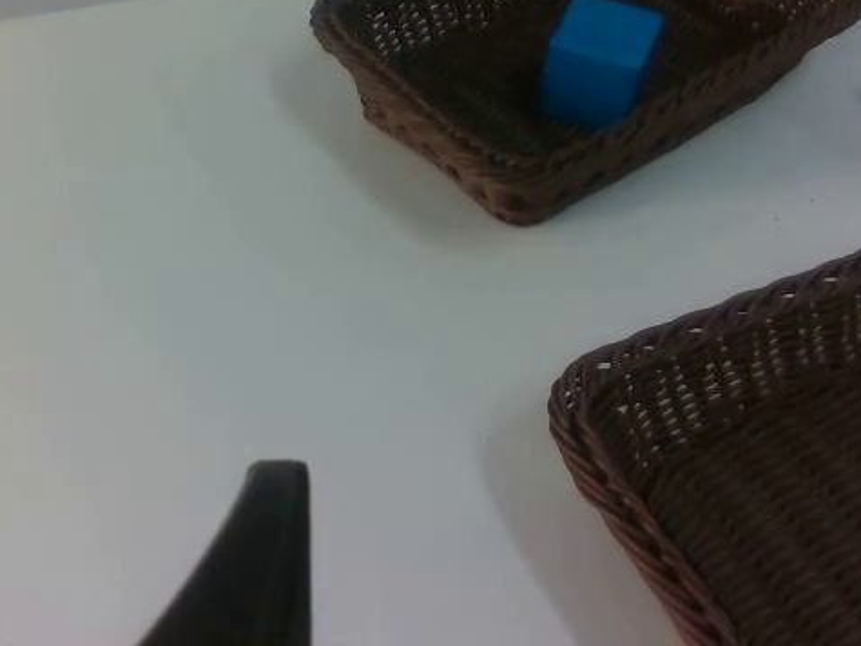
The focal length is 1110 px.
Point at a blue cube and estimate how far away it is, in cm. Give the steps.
Location: (602, 42)
Edges: (576, 124), (616, 3)
Apparent span = √((616 − 576)² + (124 − 3)²) = 127 px
True span ≈ 6.9 cm
Depth = focal length × true span ÷ apparent span = 1110 × 6.9 ÷ 127 = 60.3 cm
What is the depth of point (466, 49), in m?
0.683
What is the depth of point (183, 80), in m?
0.698
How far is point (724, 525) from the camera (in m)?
0.465
